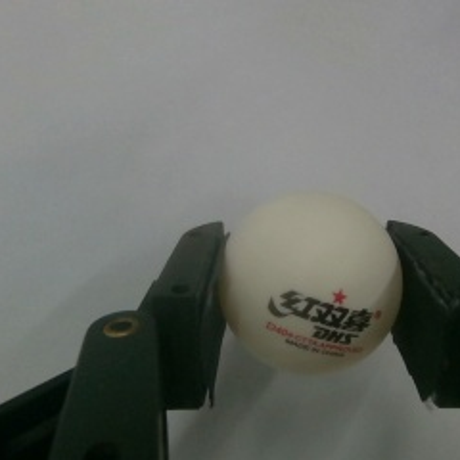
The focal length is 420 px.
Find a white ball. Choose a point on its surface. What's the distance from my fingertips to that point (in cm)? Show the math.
Where the fingertips would meet: pixel (300, 257), depth: about 11.4 cm
White ball: pixel (311, 282), depth: about 6.7 cm
Forward = object depth - fingertip depth = 6.7 - 11.4 = -4.7 cm
Right of the fingertips: about -0.2 cm
Down from the fingertips: about 0.1 cm
Distance = sqrt(forward^2 + right^2 + down^2) = sqrt((-4.7)^2 + (-0.2)^2 + 0.1^2) = 4.7 cm
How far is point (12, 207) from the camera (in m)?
0.14
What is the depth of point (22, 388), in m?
0.11
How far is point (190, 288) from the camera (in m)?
0.07
